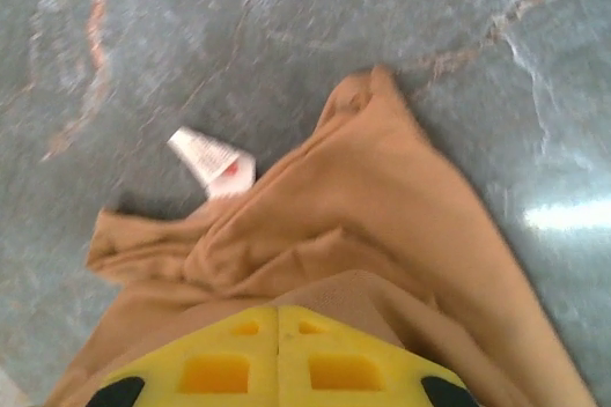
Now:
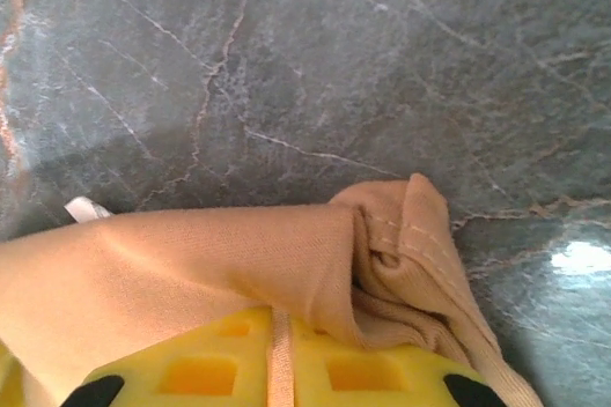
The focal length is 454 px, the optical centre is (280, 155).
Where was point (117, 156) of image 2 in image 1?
[181, 59]
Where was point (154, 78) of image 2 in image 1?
[211, 3]
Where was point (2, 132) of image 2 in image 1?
[94, 50]
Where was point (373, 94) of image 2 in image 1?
[337, 4]
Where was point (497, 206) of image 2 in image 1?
[404, 63]
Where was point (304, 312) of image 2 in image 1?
moved
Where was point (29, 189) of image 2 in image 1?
[109, 92]
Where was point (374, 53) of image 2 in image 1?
out of view
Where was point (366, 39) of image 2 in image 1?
out of view
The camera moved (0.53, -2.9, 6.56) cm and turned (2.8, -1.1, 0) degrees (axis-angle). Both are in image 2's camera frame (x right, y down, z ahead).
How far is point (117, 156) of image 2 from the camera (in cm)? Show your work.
Match in image 1: (181, 59)
Lens distortion: small
Corrected for the turn = (181, 59) rotated by (-2.8, 1.1, 0) degrees = (191, 82)
Parallax in x = 191 − 117 = 74 px
Pixels from centre = 191 − 280 = -89 px
Depth = (focal length × move right − pixels from centre × move ahead) / parallax = (454 × 0.53 − (-89) × 6.56) / 74 = (240.62 − (-583.84)) / 74 = 824.46 / 74 = 11.1 cm
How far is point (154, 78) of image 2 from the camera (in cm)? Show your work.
Match in image 1: (211, 3)
Lens distortion: small
Corrected for the turn = (211, 3) rotated by (-2.8, 1.1, 0) degrees = (221, 28)
Parallax in x = 221 − 154 = 67 px
Pixels from centre = 221 − 280 = -59 px
Depth = (focal length × move right − pixels from centre × move ahead) / parallax = (454 × 0.53 − (-59) × 6.56) / 67 = (240.62 − (-387.04)) / 67 = 627.66 / 67 = 9.4 cm
